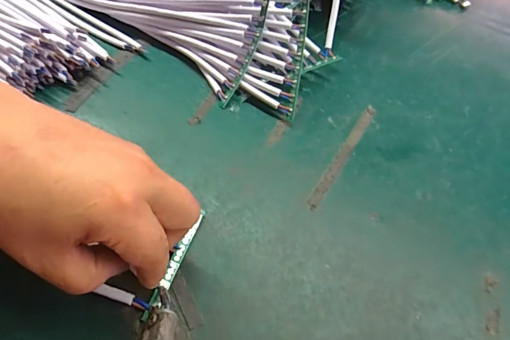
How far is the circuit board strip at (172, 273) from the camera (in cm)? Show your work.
Endpoints: (202, 211), (142, 321)
Real size ≈ 8.3 cm
Size in pixels = √((202 - 142)² + (321 - 211)²) = 125 px
Focal length ≈ 370 px
Distance from the camera = focal length · real size / size in pixels = 370 · 8.3 / 125 = 24.6 cm
